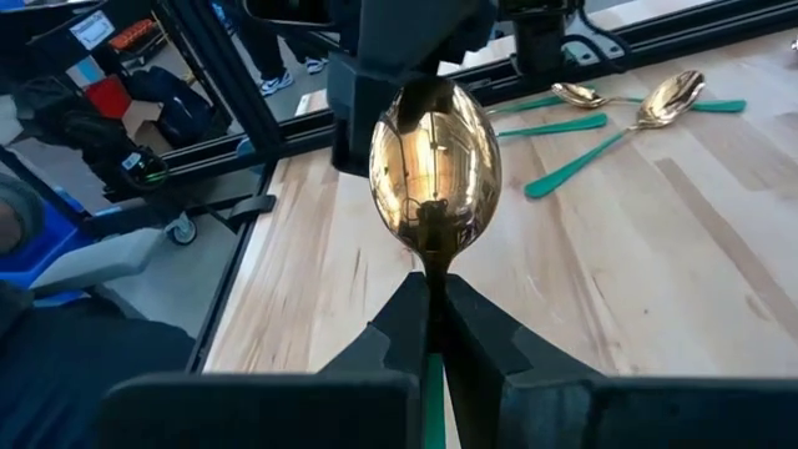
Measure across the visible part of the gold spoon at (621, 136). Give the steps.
Actual size ≈ 18.9 cm
Opposite edges: (543, 196), (702, 76)
Apparent size = √((702 - 543)² + (196 - 76)²) = 199 px
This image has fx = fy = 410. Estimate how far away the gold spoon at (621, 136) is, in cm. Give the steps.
Depth = focal length × actual size / apparent size = 410 × 18.9 / 199 = 38.9 cm
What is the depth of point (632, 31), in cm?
48.0
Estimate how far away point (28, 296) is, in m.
0.628
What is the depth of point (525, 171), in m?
0.394
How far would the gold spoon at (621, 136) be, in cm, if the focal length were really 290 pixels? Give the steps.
Depth = focal length × actual size / apparent size = 290 × 18.9 / 199 = 27.5 cm
